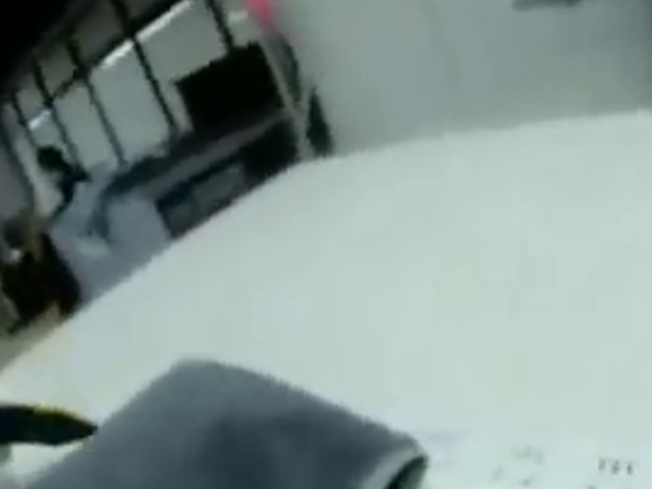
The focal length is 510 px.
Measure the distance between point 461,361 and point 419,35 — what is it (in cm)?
232.6

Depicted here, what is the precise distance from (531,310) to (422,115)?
231.3 cm

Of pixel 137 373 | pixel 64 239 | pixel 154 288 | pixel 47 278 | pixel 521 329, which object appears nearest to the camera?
pixel 521 329

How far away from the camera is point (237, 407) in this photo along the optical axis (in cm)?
21.7

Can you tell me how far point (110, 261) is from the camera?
2.309 m

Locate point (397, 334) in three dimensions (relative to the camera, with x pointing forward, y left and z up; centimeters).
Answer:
(34.0, -4.8, -6.0)

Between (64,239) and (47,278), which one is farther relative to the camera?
(47,278)

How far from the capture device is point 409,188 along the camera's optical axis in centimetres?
62.3

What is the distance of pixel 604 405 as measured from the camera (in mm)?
215

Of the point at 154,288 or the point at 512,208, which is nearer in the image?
the point at 512,208

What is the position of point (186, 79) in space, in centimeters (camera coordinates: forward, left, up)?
(360.2, 100.8, 124.9)

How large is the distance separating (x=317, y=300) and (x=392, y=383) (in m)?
0.149

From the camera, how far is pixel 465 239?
437 mm

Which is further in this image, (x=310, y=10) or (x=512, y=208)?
(x=310, y=10)

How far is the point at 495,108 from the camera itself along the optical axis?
2.339 metres

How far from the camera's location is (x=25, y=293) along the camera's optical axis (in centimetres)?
292.9

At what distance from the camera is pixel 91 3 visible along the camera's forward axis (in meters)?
3.945

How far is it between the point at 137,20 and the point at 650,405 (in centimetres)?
446.4

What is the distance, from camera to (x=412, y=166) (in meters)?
0.710

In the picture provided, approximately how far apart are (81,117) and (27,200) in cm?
144.2

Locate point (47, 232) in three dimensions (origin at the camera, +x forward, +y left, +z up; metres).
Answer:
(2.456, 1.466, 0.095)

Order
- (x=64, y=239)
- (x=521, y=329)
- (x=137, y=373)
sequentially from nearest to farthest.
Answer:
(x=521, y=329), (x=137, y=373), (x=64, y=239)

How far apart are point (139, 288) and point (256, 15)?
209.6 cm
